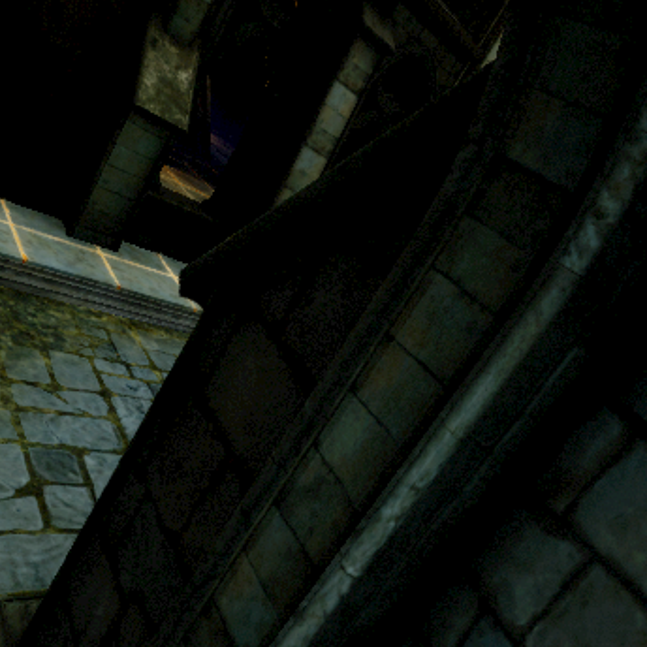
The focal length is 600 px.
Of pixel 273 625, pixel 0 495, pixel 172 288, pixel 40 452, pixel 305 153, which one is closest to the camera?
pixel 273 625

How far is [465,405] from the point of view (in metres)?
1.48

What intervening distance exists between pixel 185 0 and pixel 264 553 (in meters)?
7.97

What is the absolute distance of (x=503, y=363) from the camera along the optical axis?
4.69 ft

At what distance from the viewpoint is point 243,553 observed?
198cm

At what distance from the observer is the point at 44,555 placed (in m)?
4.16

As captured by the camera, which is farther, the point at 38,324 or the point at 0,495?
the point at 38,324

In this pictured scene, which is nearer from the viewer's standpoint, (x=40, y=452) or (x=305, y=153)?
(x=40, y=452)

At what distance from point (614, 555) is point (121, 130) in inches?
315

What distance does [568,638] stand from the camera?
1.52 metres

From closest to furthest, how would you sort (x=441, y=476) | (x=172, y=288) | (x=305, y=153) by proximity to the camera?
(x=441, y=476), (x=172, y=288), (x=305, y=153)

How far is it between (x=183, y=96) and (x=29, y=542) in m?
6.04

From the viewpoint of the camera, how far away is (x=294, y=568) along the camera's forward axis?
1795mm

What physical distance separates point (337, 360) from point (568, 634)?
3.29 feet

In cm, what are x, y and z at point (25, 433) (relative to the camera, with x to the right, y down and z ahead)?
(-243, 93, 513)

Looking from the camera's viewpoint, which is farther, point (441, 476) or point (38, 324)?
point (38, 324)

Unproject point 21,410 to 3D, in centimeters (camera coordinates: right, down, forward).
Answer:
(-256, 77, 536)

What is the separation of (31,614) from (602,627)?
3364mm

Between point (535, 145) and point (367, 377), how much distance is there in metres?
0.77

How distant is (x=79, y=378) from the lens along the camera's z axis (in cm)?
624

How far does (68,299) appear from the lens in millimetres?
7533

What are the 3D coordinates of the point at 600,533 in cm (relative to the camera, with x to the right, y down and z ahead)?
(75, 57, 153)

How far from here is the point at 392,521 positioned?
61.7 inches
